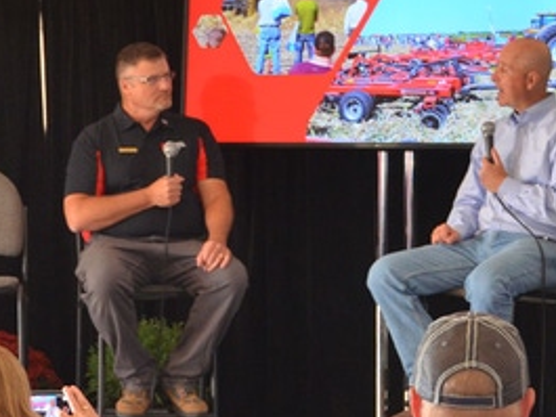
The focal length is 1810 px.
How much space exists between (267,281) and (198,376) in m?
1.40

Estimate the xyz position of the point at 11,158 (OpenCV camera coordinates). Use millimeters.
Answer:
(-1121, -211, 7683)

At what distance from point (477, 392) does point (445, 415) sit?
6 centimetres

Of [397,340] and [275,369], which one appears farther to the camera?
[275,369]

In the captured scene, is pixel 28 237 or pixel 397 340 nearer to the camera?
pixel 397 340

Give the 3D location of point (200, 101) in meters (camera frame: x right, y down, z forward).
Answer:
(-0.30, -0.42, 7.08)

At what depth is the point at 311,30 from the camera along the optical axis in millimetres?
6985

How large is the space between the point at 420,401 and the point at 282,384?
5.10m

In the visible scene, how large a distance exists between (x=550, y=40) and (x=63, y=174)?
7.34 feet

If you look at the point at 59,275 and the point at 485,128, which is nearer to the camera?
the point at 485,128

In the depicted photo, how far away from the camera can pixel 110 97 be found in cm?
768

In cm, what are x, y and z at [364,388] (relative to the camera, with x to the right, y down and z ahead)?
(37, 77, 773)

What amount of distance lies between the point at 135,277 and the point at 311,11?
4.20ft

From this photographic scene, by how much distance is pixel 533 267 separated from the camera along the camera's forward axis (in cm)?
599

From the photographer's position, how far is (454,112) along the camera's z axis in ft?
22.1

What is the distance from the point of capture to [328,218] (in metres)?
7.73

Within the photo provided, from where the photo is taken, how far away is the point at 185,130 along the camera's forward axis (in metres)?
6.84

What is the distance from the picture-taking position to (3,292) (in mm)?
6644

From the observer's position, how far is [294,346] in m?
7.79

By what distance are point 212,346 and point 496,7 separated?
1.65 m

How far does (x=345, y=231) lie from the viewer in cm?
773
